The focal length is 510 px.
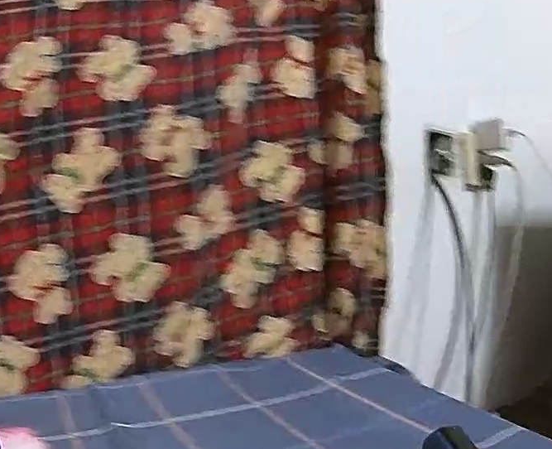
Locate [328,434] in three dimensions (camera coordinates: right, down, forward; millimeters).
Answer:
(49, 177, 406)

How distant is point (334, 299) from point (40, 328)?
0.361 metres

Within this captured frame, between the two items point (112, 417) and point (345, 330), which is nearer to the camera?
point (112, 417)

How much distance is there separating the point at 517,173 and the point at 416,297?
30.0 cm

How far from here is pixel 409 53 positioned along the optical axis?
740 mm

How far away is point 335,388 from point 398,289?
26.8 cm

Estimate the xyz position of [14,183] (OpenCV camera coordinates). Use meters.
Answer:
(-0.253, -0.045, 0.450)

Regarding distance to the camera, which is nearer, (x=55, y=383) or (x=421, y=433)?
(x=421, y=433)

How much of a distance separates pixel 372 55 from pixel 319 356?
0.388m

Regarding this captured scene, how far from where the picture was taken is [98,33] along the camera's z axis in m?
0.486

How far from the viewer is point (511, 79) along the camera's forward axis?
2.820ft

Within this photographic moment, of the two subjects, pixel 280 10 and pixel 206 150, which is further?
pixel 280 10

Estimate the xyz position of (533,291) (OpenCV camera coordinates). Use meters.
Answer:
(0.495, 0.113, 0.879)

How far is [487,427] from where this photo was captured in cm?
40.6

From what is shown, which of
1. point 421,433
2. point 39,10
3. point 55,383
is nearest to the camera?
point 421,433

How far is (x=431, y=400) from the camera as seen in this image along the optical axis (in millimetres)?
467

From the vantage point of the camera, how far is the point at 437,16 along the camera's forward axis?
0.771 meters

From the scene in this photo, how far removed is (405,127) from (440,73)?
0.133 meters

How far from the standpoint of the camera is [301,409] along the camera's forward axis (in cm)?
45.8

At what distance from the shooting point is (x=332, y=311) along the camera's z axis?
25.62 inches

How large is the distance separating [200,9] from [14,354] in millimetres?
428

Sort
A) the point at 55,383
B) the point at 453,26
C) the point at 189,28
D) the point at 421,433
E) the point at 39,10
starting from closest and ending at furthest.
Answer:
the point at 421,433, the point at 39,10, the point at 55,383, the point at 189,28, the point at 453,26

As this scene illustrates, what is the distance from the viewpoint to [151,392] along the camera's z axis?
48.7 centimetres
